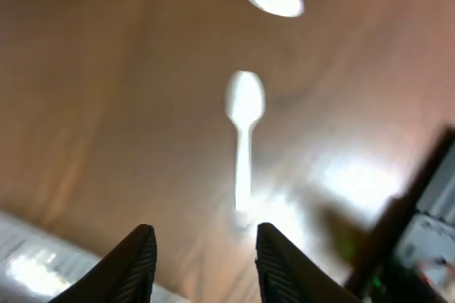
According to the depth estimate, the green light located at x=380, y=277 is 354 mm from the camera.
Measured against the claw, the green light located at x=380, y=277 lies right.
